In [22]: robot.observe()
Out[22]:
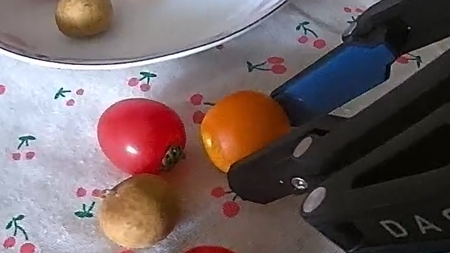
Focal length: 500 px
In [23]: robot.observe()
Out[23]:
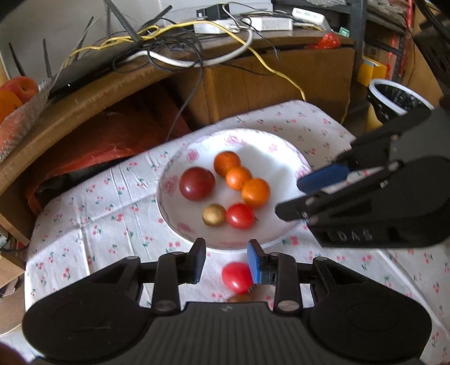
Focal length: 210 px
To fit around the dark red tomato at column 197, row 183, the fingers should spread 0.042 m.
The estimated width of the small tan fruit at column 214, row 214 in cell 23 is 0.025 m.
